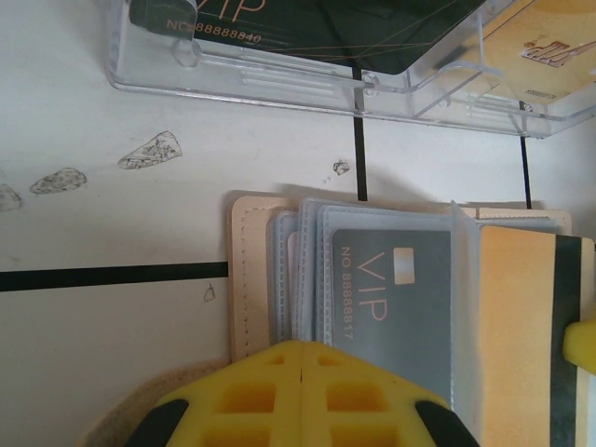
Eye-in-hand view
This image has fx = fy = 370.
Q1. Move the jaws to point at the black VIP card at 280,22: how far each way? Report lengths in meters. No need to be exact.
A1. left: 0.01, up: 0.08

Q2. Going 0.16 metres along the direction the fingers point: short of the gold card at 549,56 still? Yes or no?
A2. No

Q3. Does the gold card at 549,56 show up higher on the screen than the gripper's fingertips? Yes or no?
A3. Yes

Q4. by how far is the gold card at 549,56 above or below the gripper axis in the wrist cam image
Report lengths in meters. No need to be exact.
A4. up: 0.07

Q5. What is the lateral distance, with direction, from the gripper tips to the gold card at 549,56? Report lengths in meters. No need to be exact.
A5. right: 0.09

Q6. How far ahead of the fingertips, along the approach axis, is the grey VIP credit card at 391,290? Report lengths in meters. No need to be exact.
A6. 0.02

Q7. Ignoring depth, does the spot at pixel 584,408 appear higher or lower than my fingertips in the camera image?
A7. Lower

